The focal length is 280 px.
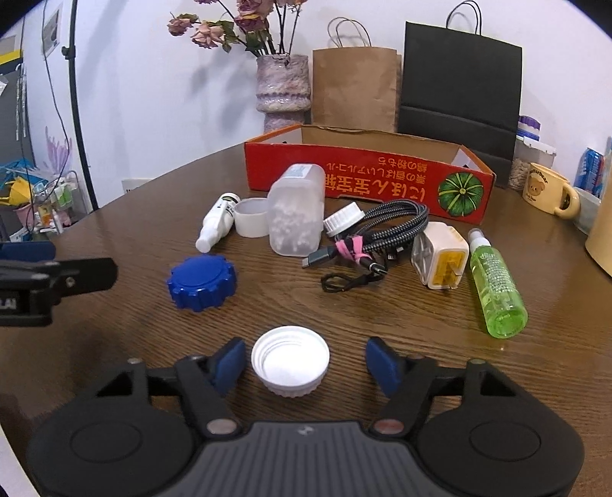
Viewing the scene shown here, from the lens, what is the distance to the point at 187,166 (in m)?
0.551

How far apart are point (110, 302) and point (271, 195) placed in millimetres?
167

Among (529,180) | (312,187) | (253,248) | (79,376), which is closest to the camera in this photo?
(79,376)

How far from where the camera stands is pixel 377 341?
0.125 metres

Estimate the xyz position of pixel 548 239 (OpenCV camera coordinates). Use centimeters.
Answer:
(35.3, -5.3, 30.1)

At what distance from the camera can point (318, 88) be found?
57.9cm

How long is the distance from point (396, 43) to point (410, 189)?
478mm

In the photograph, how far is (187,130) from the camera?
0.830m

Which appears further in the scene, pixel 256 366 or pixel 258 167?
pixel 258 167

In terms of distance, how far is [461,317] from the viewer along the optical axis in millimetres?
187

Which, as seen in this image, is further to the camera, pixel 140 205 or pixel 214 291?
pixel 140 205

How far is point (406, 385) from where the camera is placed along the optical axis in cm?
7.5

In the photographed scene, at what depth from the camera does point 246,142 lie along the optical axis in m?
0.354

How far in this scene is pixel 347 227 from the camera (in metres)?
0.252

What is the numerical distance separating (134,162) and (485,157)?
50.04 inches

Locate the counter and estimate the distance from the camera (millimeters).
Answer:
(383,325), 184 millimeters

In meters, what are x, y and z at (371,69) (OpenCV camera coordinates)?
(0.143, -0.459, 0.496)

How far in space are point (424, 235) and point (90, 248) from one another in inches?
14.41

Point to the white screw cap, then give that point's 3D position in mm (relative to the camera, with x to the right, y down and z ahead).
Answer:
(291, 359), at (-8, 45, 147)
